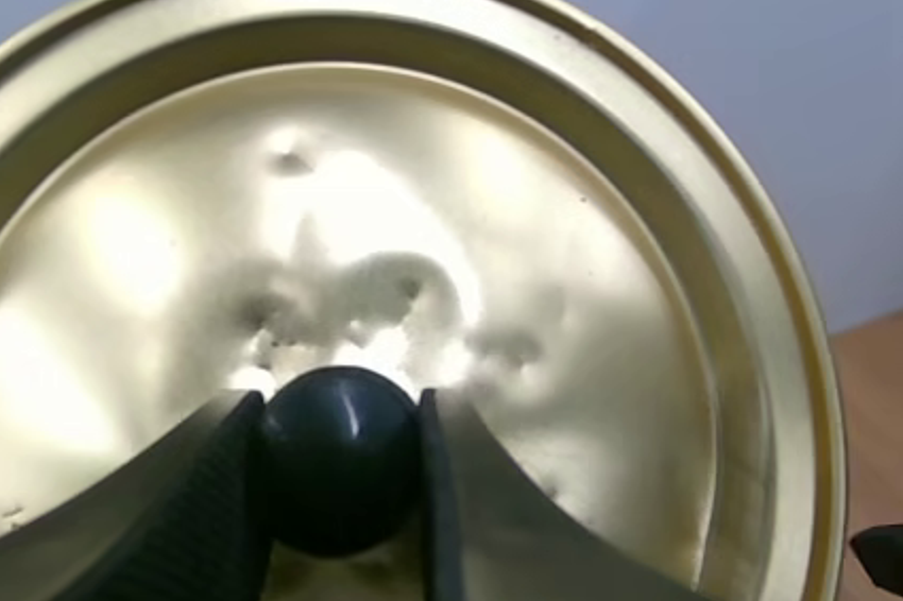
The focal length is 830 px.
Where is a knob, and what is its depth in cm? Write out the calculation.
Pixel: (338, 442)
Endpoints: (336, 366), (346, 555)
Apparent span = sqrt((346 - 336)**2 + (555 - 366)**2) = 189 px
True span ~ 2.7 cm
Depth = focal length * true span / apparent span = 830 * 2.7 / 189 = 11.9 cm
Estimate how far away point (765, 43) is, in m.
0.533
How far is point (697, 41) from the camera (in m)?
0.514
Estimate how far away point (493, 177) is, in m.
0.152
